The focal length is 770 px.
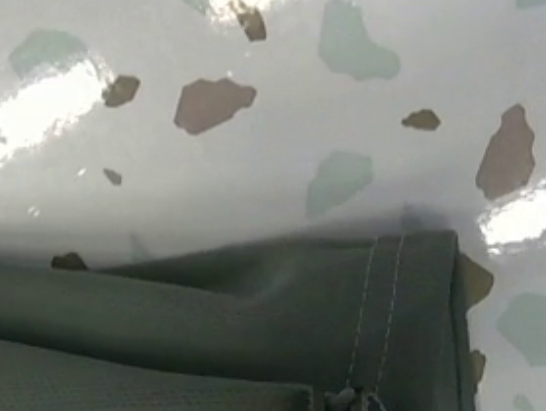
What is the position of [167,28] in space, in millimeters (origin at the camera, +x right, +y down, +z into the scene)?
(-24, -41, 191)

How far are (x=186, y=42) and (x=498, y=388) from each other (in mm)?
118

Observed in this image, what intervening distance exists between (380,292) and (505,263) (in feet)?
0.114

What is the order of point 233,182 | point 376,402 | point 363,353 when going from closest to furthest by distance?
point 376,402 → point 363,353 → point 233,182

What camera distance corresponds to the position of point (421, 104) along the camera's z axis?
18.5 centimetres

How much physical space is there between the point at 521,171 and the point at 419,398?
0.060 meters

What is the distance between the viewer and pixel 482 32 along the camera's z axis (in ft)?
0.588

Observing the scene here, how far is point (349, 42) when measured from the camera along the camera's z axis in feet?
0.606

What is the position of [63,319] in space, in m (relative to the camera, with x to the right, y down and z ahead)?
(-0.051, 0.028, 0.192)

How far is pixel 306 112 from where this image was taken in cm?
19.0

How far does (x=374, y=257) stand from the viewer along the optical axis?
0.187m

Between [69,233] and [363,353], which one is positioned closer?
[363,353]

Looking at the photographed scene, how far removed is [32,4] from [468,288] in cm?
12.6

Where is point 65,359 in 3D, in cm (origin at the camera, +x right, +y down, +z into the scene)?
(-5.0, 3.7, 18.7)

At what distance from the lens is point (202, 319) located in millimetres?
184

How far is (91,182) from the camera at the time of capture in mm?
203

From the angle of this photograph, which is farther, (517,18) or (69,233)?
(69,233)

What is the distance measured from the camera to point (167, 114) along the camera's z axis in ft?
0.643

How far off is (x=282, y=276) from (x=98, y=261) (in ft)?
0.171

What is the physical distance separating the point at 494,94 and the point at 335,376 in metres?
0.076

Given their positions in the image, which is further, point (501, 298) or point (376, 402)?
point (501, 298)

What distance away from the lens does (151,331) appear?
187mm

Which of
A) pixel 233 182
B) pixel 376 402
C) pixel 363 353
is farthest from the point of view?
pixel 233 182
